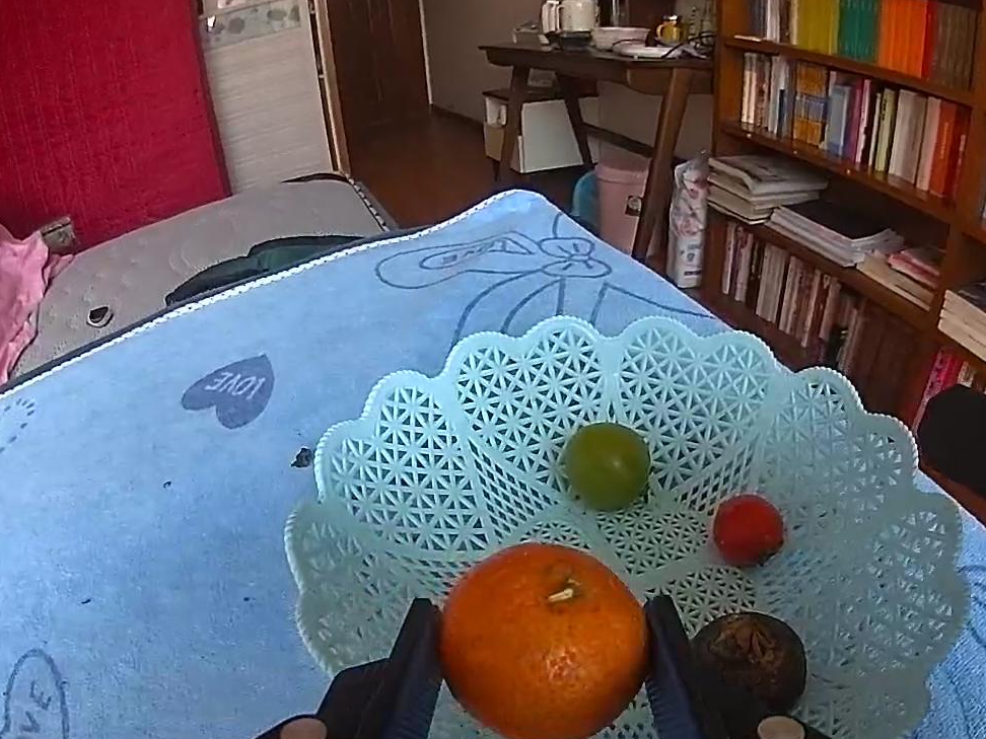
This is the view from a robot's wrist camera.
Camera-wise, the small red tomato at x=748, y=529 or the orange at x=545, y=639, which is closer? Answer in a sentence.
Checking the small red tomato at x=748, y=529 against the orange at x=545, y=639, the one with less depth is the orange.

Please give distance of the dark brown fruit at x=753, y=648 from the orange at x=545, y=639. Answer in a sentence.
The direct distance between the dark brown fruit at x=753, y=648 and the orange at x=545, y=639 works out to 9.8 cm.

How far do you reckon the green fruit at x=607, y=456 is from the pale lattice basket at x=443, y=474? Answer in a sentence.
The pale lattice basket at x=443, y=474 lies at a distance from the green fruit at x=607, y=456 of about 6.5 cm.

